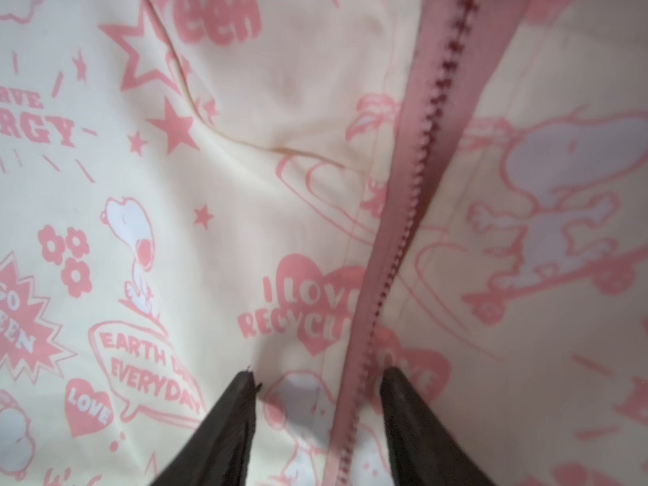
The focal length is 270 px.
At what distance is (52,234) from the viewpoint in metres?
0.105

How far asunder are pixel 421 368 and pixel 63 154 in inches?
5.55

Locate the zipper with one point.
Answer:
(408, 201)

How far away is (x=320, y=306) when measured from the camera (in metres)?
0.082

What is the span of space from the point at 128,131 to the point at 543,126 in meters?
0.120

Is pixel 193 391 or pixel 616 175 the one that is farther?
pixel 193 391

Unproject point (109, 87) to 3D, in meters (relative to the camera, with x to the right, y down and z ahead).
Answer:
(-0.070, -0.047, 0.085)

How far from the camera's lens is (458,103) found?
0.068m

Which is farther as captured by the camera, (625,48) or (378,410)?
(378,410)

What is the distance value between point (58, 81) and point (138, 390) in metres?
0.109

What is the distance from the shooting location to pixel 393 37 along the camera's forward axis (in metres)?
0.066

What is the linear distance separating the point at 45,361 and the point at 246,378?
0.344ft

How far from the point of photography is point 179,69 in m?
0.080

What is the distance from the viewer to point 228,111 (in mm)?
79

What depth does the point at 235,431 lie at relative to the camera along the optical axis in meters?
0.076

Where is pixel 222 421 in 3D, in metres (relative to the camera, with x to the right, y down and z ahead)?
(-0.026, 0.043, 0.070)

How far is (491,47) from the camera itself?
0.064 meters

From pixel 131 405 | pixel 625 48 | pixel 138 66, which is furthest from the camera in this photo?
pixel 131 405
